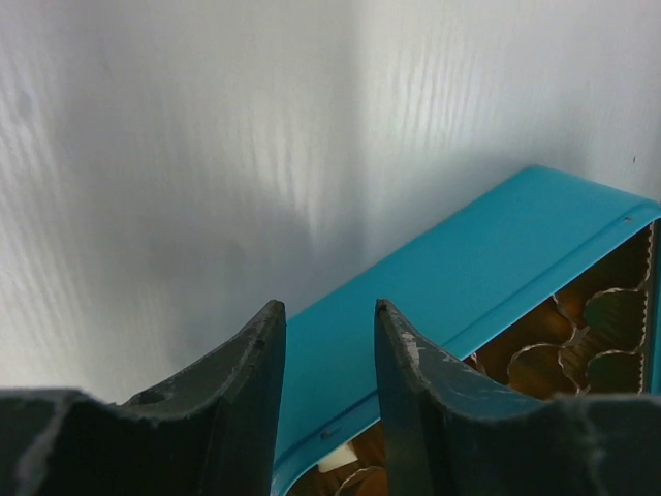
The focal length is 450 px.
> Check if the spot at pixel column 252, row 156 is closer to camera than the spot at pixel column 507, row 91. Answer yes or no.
yes
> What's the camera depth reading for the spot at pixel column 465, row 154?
182 mm
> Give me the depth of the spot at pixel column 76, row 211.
129 mm
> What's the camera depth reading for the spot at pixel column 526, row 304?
143 mm
